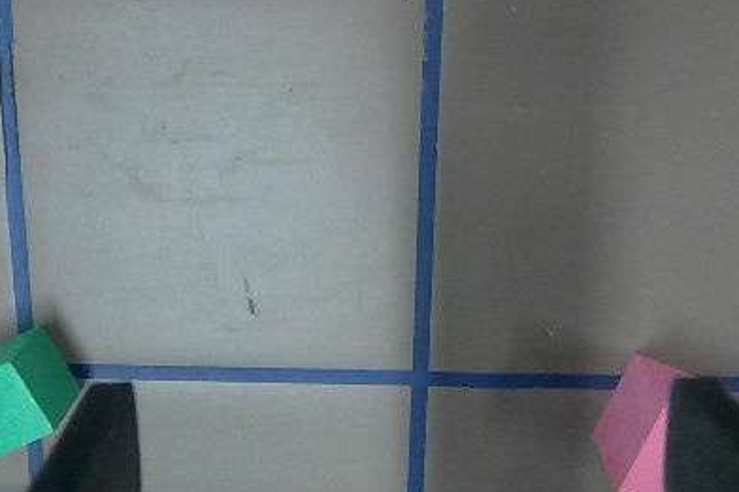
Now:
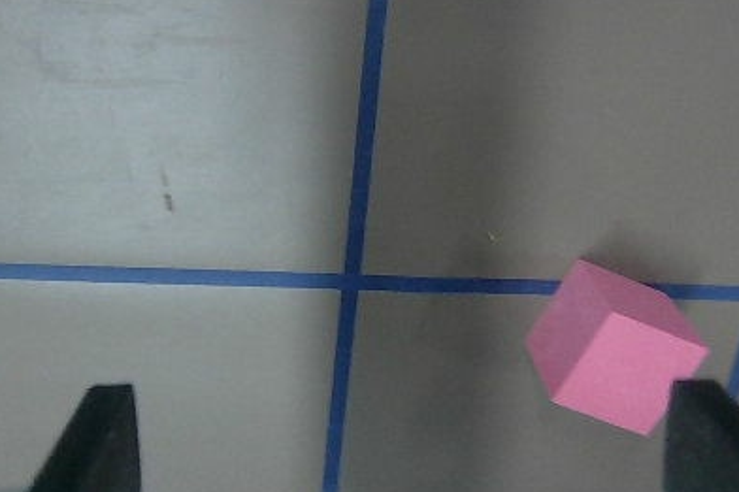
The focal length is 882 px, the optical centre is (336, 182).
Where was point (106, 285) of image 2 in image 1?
[196, 384]
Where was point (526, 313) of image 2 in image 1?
[591, 408]
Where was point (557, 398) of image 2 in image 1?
[622, 489]
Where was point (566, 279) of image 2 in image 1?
[626, 373]
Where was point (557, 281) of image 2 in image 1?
[617, 376]
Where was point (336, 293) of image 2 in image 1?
[407, 389]
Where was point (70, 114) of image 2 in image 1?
[164, 230]
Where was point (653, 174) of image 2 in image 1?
[700, 269]
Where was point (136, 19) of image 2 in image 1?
[219, 146]
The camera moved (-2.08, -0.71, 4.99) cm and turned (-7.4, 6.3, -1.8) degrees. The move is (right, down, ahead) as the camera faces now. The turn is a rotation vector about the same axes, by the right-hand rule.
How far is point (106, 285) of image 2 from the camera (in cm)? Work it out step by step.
Same point in image 1: (196, 384)
Lens distortion: small
With the camera's turn undone = (196, 384) rotated by (7.4, -6.3, 1.8) degrees = (94, 264)
Parallax in y = 264 - 285 = -21 px
Pixels from centre = 264 - 182 = 82 px
Depth = (focal length * move down - pixels from centre * move ahead) / parallax = (882 * (-0.71) - 82 * 4.99) / (-21) = (-626.22 - 409.18) / (-21) = -1035.4 / (-21) = 49.3 cm
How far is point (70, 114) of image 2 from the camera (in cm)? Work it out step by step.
Same point in image 1: (164, 230)
Lens distortion: small
With the camera's turn undone = (164, 230) rotated by (7.4, -6.3, 1.8) degrees = (61, 108)
Parallax in x = 61 - 70 = -9 px, too small to triangulate
Estimated depth: about 45.2 cm
